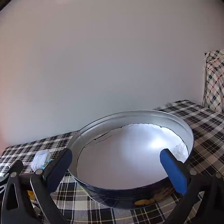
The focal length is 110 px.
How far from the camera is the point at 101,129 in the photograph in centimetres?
32.4

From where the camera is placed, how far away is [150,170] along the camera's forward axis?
6.68 inches

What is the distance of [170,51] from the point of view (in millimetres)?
387

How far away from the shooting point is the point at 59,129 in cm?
42.4

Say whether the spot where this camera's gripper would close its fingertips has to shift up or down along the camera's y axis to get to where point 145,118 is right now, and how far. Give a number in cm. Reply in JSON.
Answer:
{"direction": "up", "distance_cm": 2.4}

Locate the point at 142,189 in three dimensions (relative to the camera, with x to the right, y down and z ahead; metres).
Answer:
(0.031, 0.081, 0.086)

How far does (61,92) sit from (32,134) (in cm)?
27.0

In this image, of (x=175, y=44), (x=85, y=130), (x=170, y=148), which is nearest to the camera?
(x=170, y=148)

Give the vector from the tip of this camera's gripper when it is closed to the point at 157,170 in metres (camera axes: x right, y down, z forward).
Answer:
(0.080, 0.064, 0.038)

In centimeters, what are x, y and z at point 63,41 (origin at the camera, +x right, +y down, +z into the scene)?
(-19.6, -28.3, 32.2)

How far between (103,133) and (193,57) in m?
0.625

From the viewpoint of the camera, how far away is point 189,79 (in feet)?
1.457

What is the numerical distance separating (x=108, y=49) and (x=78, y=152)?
370mm

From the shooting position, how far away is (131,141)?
0.271 metres

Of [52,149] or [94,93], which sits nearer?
[52,149]

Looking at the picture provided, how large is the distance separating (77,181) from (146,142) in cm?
19.1

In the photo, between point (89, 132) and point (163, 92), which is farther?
point (163, 92)

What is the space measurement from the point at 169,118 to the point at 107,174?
7.89 inches

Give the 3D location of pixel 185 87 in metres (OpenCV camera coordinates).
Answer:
(0.388, -0.138, 0.455)

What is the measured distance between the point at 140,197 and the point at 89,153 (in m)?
0.189

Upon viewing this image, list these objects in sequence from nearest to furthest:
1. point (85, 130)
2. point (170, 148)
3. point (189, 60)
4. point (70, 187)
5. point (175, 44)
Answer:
1. point (70, 187)
2. point (170, 148)
3. point (85, 130)
4. point (175, 44)
5. point (189, 60)

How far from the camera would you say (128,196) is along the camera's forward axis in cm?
9.1

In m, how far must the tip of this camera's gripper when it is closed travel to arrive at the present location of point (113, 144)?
0.158

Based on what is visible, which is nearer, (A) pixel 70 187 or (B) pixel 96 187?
(B) pixel 96 187

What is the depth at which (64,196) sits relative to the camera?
141mm

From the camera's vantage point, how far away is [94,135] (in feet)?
1.022

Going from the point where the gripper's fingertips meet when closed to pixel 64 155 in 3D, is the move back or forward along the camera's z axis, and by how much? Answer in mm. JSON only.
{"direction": "back", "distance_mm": 41}
